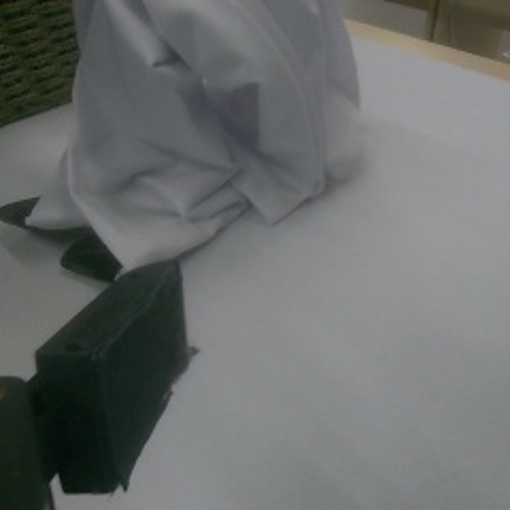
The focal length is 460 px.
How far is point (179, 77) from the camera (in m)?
0.23
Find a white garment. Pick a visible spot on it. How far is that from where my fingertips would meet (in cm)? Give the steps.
Where the fingertips would meet: pixel (350, 281), depth ≈ 11.2 cm
White garment: pixel (215, 83), depth ≈ 22.9 cm
Forward = object depth − fingertip depth = 22.9 − 11.2 = 11.7 cm
Right of the fingertips ≈ -5.8 cm
Down from the fingertips ≈ -9.1 cm
Straight-line distance = √(forward² + right² + down²) = √(11.7² + (-5.8)² + (-9.1)²) = 15.9 cm
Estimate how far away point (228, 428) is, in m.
0.18
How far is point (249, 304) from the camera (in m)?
0.23
